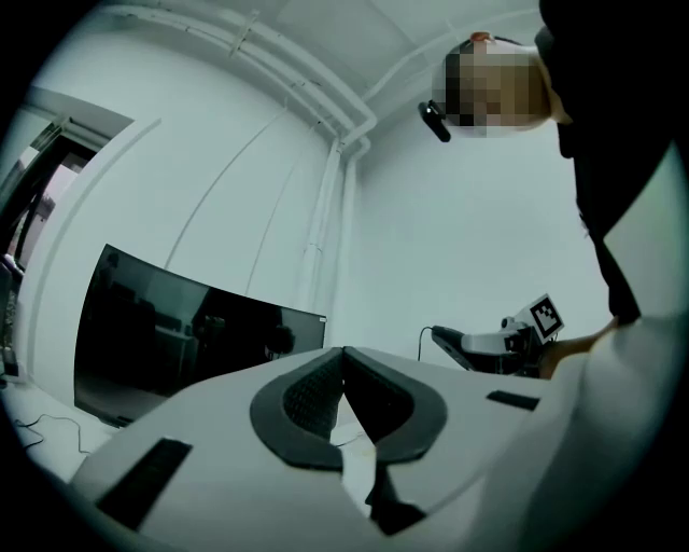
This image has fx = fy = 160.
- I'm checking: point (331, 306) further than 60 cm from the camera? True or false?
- True
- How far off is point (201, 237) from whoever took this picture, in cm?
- 47.9 cm
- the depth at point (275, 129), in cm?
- 83.6 cm
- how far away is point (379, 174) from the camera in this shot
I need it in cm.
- 142.2 cm
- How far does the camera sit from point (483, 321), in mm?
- 552 mm
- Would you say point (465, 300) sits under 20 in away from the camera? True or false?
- False
